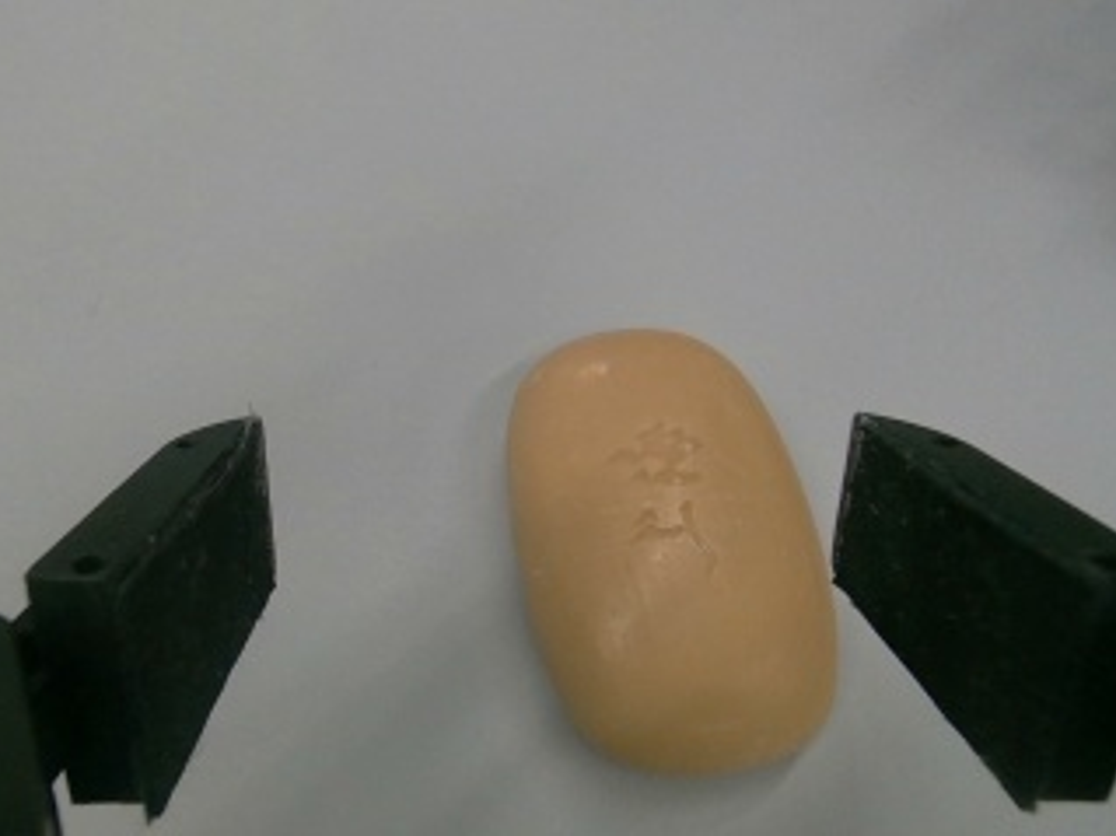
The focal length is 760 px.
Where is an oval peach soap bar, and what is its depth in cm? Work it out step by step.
Pixel: (669, 547)
Edges: (628, 332), (711, 772)
Apparent size = √((711 − 628)² + (772 − 332)²) = 448 px
Physical size ≈ 8.7 cm
Distance from the camera = focal length × physical size / apparent size = 760 × 8.7 / 448 = 14.8 cm
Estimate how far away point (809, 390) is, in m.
0.18
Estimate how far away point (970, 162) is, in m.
0.22
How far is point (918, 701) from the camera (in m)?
0.14
